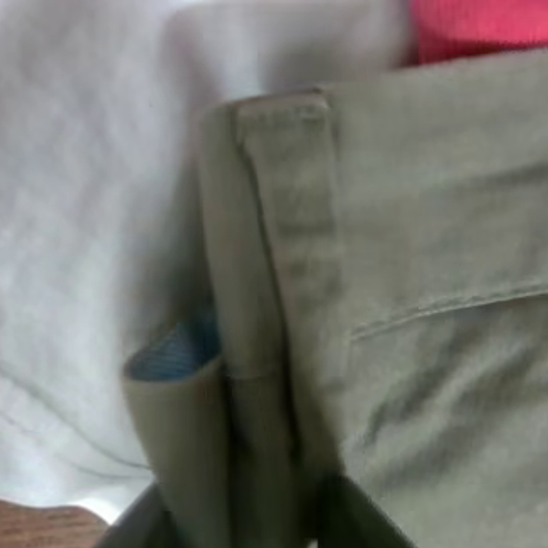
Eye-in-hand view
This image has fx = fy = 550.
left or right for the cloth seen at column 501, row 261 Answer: The cloth seen at column 501, row 261? right.
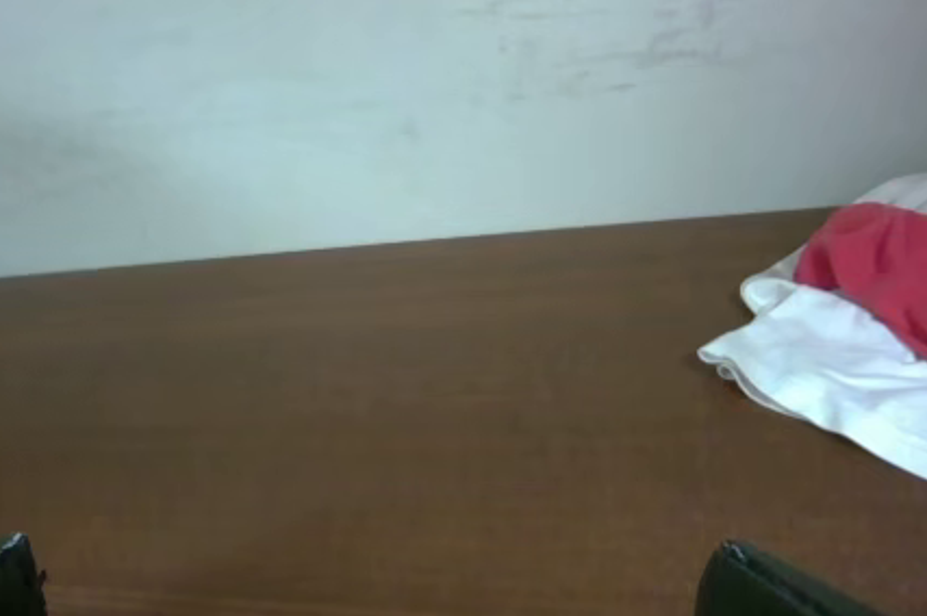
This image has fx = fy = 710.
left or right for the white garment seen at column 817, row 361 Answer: The white garment seen at column 817, row 361? right.
